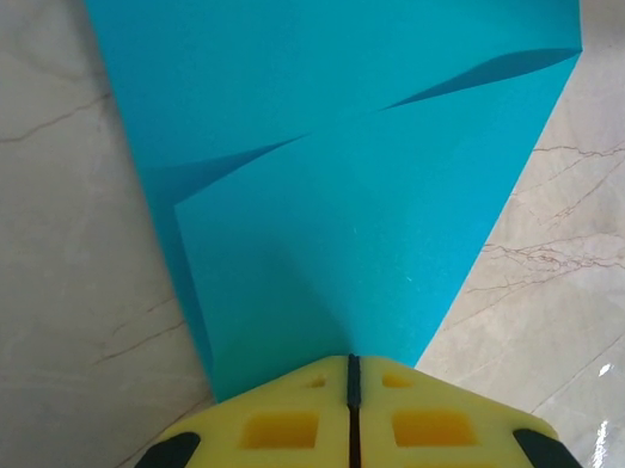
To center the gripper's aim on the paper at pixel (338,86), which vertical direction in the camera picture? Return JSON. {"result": "up"}
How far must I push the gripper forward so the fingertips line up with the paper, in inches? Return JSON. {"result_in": 0.4}
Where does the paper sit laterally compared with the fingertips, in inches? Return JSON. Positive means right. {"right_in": -0.1}
